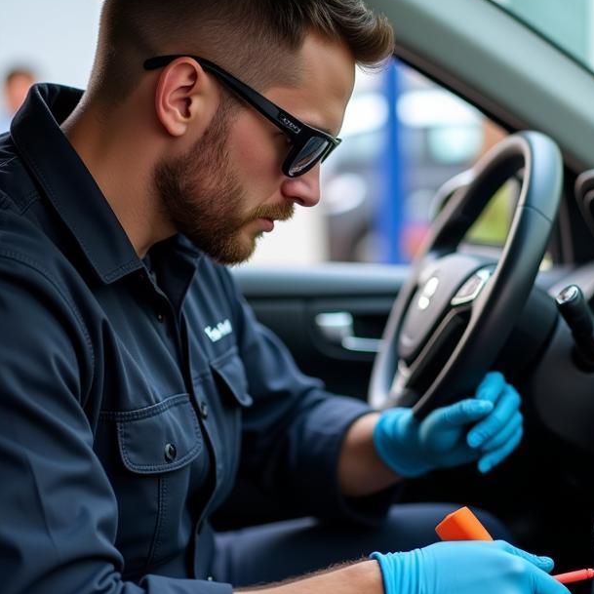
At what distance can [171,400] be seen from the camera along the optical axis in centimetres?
138

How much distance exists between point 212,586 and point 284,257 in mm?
6424

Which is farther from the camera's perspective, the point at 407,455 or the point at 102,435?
the point at 407,455

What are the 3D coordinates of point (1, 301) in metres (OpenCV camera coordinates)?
(-0.27, 0.01, 1.09)

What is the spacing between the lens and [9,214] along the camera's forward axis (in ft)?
3.91

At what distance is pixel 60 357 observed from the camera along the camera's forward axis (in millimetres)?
1115

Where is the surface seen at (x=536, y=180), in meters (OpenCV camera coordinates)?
(0.34, -0.16, 1.61)

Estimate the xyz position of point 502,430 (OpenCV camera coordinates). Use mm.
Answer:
(293, 190, 1619)

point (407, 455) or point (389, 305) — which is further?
point (389, 305)

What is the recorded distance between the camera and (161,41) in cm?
133

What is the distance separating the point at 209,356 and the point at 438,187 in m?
6.08

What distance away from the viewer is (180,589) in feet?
3.59

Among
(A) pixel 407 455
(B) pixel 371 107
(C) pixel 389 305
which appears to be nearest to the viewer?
(A) pixel 407 455

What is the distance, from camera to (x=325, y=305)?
249 centimetres

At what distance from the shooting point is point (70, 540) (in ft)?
3.36

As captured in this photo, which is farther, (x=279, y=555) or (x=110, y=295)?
(x=279, y=555)

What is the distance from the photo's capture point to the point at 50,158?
129 cm

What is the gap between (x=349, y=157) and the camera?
774 centimetres

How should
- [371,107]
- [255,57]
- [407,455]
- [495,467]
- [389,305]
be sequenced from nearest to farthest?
[255,57] → [407,455] → [495,467] → [389,305] → [371,107]

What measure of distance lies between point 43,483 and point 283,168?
503 mm

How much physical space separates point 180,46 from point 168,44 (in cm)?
2

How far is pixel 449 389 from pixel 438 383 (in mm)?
19

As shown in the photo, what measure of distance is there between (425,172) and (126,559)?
641 centimetres
